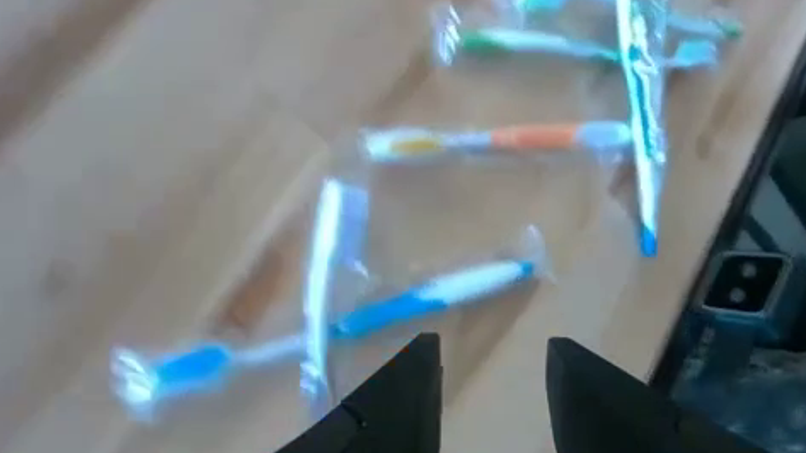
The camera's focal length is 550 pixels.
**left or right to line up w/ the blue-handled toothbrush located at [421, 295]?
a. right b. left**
b. left

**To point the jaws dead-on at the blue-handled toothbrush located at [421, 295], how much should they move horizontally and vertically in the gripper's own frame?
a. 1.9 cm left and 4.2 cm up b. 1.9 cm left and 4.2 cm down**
b. 1.9 cm left and 4.2 cm down

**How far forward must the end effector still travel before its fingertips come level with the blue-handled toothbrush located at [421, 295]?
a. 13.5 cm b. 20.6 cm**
a. 13.5 cm

